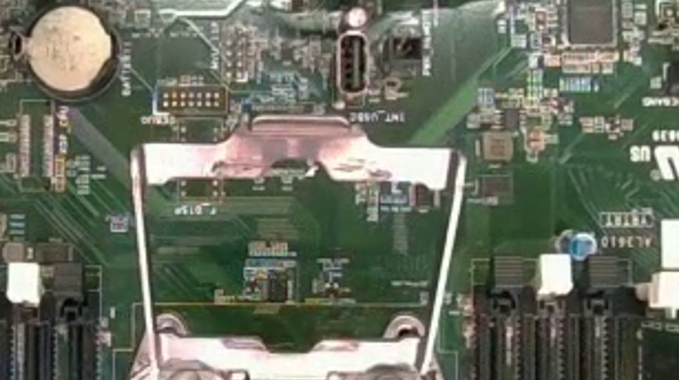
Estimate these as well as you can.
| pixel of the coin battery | [74, 54] |
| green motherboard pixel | [540, 124] |
